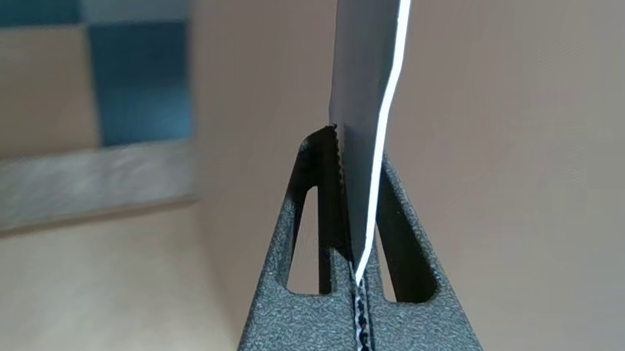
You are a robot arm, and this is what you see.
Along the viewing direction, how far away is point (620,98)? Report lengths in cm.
21.3cm.
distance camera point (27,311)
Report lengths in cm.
100.8cm.
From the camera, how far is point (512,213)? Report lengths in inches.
10.9in.
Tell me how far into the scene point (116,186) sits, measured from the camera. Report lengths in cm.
126.3cm.
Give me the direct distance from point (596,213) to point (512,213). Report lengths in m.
0.050m.
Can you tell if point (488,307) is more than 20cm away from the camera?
Yes.
